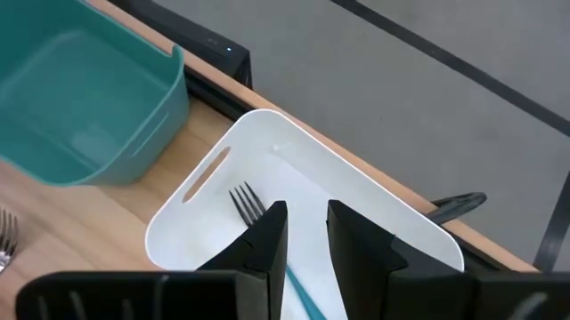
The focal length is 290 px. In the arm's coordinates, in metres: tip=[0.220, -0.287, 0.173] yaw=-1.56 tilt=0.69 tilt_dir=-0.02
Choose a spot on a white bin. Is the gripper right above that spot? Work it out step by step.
White bin: pixel (223, 169)
Going straight down, the gripper lands at: (289, 239)
Gap right in the picture ≈ -0.058 m
Gap up in the picture ≈ 0.056 m
Picture right, in the arm's axes = (cos(yaw), sin(yaw)) = (cos(-1.56), sin(-1.56)) = (0.011, -1.000)
Picture up, in the arm's axes = (-sin(yaw), cos(yaw)) = (1.000, 0.011)
Move = gap right · picture right + gap up · picture up = -0.058 · (0.011, -1.000) + 0.056 · (1.000, 0.011) = (0.055, 0.059) m
New position = tip + move = (0.220, -0.287) + (0.055, 0.059) = (0.275, -0.228) m
Length of the move = √(0.055² + 0.059²) = 0.081 m
Lined up (within 0.02 m)? 0.081 ≥ 0.02, so no
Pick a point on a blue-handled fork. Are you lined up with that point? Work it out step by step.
Blue-handled fork: pixel (245, 204)
Going straight down, the gripper lands at: (289, 239)
Gap right in the picture ≈ -0.042 m
Gap up in the picture ≈ 0.031 m
Picture right, in the arm's axes = (cos(yaw), sin(yaw)) = (cos(-1.56), sin(-1.56)) = (0.011, -1.000)
Picture up, in the arm's axes = (-sin(yaw), cos(yaw)) = (1.000, 0.011)
Move = gap right · picture right + gap up · picture up = -0.042 · (0.011, -1.000) + 0.031 · (1.000, 0.011) = (0.031, 0.042) m
New position = tip + move = (0.220, -0.287) + (0.031, 0.042) = (0.251, -0.245) m
Length of the move = √(0.031² + 0.042²) = 0.052 m
Lined up (within 0.02 m)? 0.052 ≥ 0.02, so no
